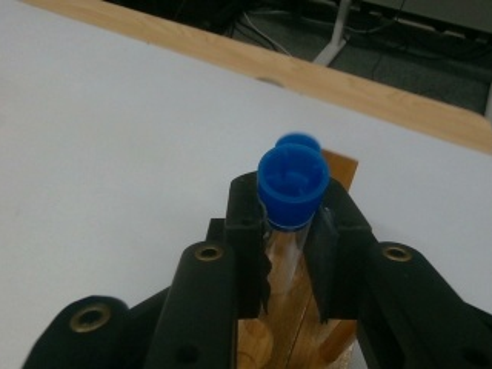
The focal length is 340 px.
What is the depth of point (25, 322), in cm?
19.5
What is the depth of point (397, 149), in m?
0.303
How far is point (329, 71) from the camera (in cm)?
41.9
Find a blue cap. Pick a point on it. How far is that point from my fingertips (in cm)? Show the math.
Where the fingertips would meet: pixel (276, 203), depth: about 11.2 cm
Blue cap: pixel (292, 168), depth: about 8.7 cm
Ahead = object depth - fingertip depth = 8.7 - 11.2 = -2.5 cm
Right of the fingertips: about 0.2 cm
Down from the fingertips: about -1.1 cm
Total distance = sqrt(ahead^2 + right^2 + down^2) = sqrt((-2.5)^2 + 0.2^2 + (-1.1)^2) = 2.7 cm
